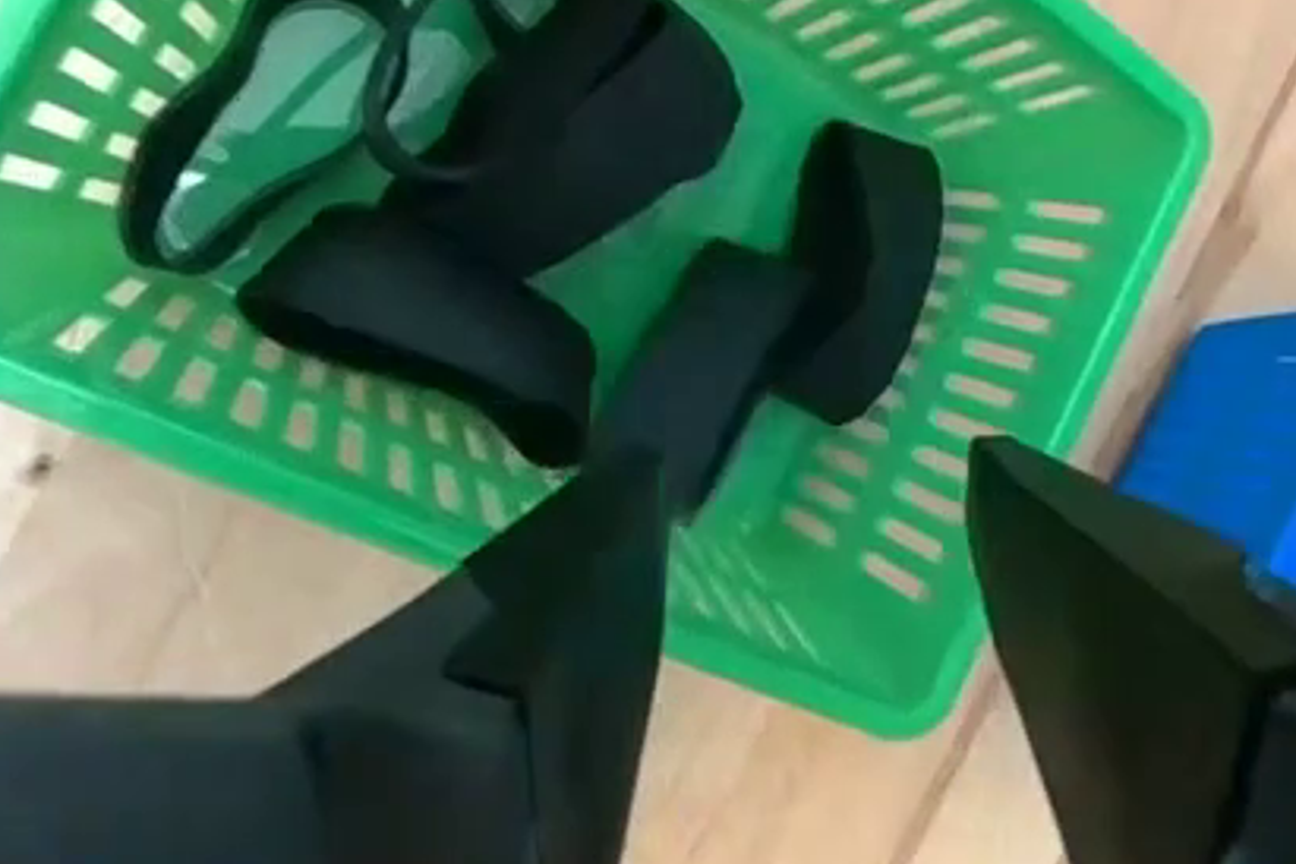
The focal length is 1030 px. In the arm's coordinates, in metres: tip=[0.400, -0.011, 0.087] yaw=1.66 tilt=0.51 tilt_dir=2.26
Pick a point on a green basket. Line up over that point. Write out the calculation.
Green basket: pixel (1032, 124)
Where the gripper would land: (627, 416)
Gap right in the image ≈ 0.072 m
Gap up in the image ≈ 0.050 m
Image right, in the arm's axes = (cos(yaw), sin(yaw)) = (cos(1.66), sin(1.66)) = (-0.089, 0.996)
Image up, in the arm's axes = (-sin(yaw), cos(yaw)) = (-0.996, -0.089)
Move = gap right × image right + gap up × image up = 0.072 × (-0.089, 0.996) + 0.050 × (-0.996, -0.089) = (-0.056, 0.067) m
Goal = tip + move = (0.400, -0.011) + (-0.056, 0.067) = (0.344, 0.056) m
Distance to move = √((-0.056)² + 0.067²) = 0.087 m
Lined up to begin with (within 0.02 m)? 0.087 ≥ 0.02, so no
